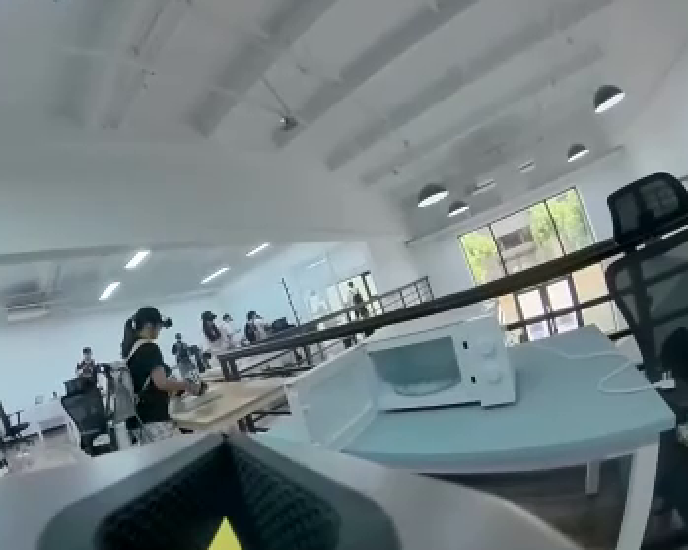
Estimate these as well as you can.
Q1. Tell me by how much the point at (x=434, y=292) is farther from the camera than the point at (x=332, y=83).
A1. by 2.87 m

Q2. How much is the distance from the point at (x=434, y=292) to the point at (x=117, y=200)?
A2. Looks like 6.16 m.

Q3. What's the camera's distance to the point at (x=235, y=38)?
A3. The point at (x=235, y=38) sits about 2.36 m away.

